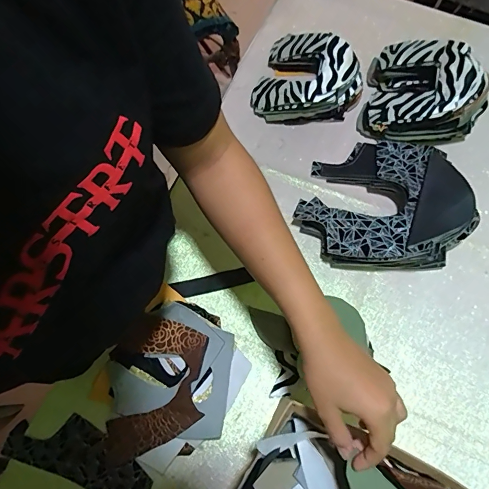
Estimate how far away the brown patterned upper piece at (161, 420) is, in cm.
48.2
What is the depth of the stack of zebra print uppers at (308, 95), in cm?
63.3
